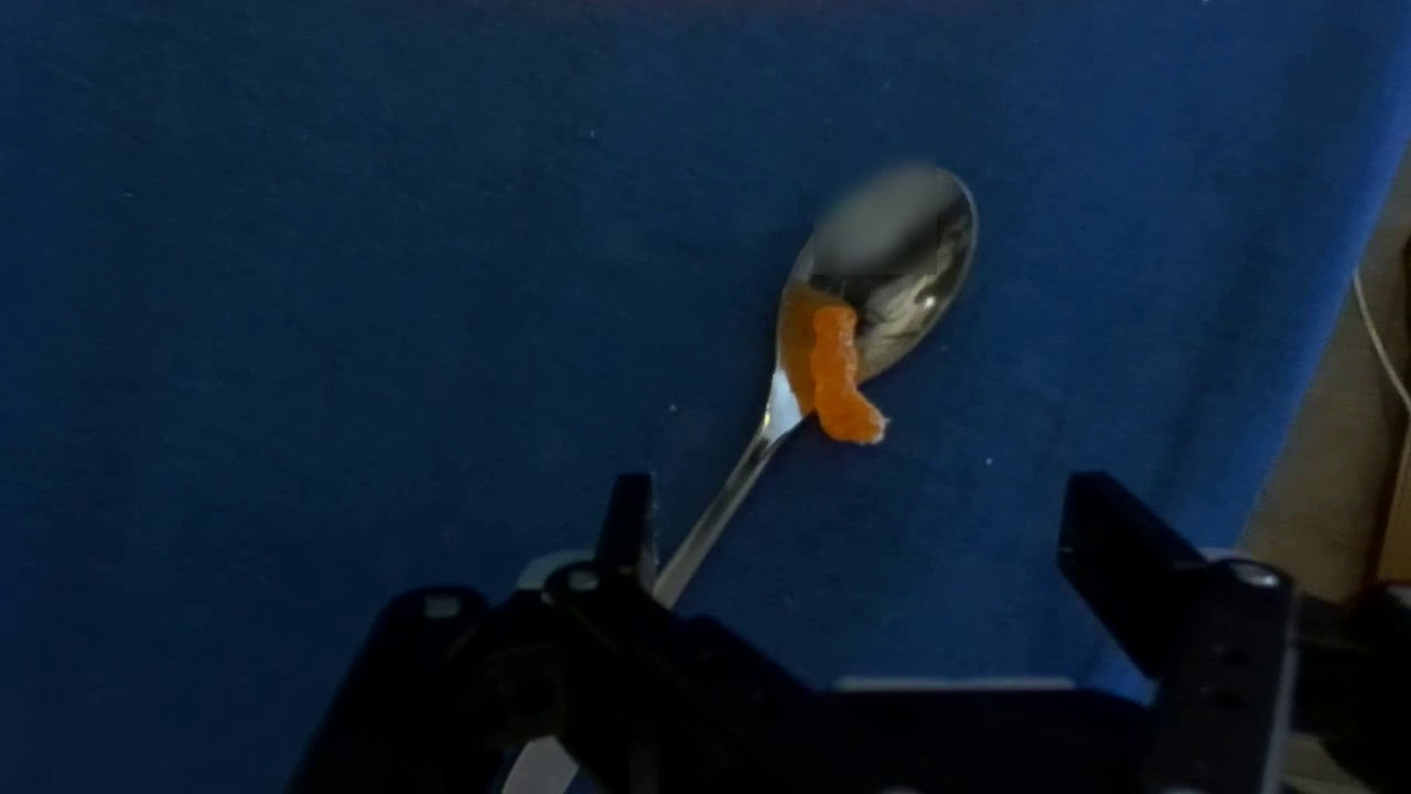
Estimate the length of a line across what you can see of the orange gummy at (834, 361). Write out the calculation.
Physical size ~ 3.3 cm
Edges: (819, 306), (857, 443)
Size in pixels = sqrt((857 - 819)**2 + (443 - 306)**2) = 142 px
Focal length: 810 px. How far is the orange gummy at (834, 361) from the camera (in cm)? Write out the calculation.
Distance from the camera = focal length * physical size / size in pixels = 810 * 3.3 / 142 = 18.8 cm
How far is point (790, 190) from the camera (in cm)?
18.6
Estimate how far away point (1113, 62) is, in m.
0.186
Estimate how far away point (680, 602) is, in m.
0.196
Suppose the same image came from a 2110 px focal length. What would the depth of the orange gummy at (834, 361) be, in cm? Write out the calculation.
Distance from the camera = focal length * physical size / size in pixels = 2110 * 3.3 / 142 = 49.0 cm
